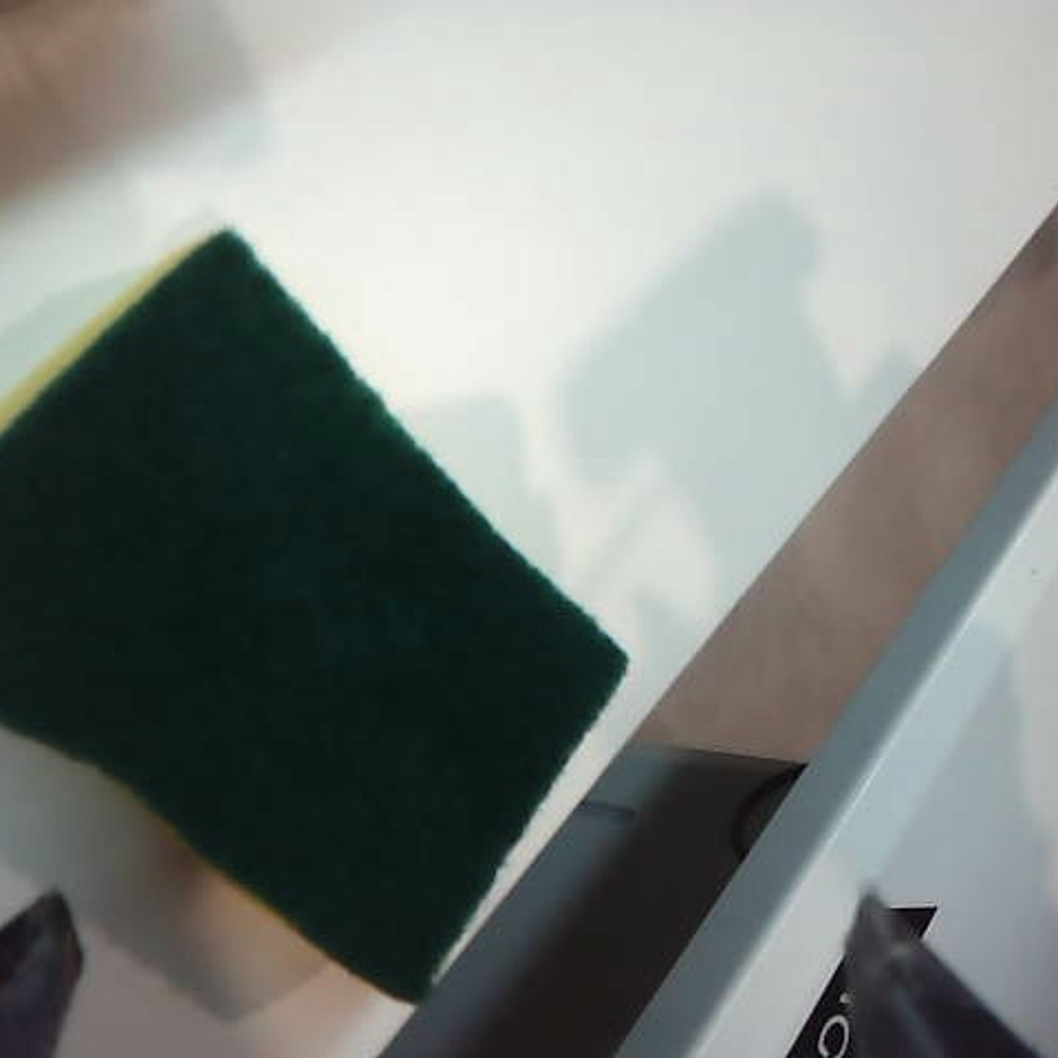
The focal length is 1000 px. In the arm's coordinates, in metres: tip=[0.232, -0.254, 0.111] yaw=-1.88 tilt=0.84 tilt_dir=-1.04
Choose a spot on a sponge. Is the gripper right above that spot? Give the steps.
Sponge: pixel (192, 567)
Where the gripper would land: (251, 825)
Error right in the image ≈ -0.010 m
Error up in the image ≈ 0.036 m
Image right, in the arm's axes = (cos(yaw), sin(yaw)) = (cos(-1.88), sin(-1.88)) = (-0.304, -0.953)
Image up, in the arm's axes = (-sin(yaw), cos(yaw)) = (0.953, -0.304)
Move = error right × image right + error up × image up = -0.010 × (-0.304, -0.953) + 0.036 × (0.953, -0.304) = (0.037, -0.001) m
Goal = tip + move = (0.232, -0.254) + (0.037, -0.001) = (0.269, -0.255) m
Length of the move = √(0.037² + (-0.001)²) = 0.037 m
Lined up (within 0.02 m)? 0.037 ≥ 0.02, so no
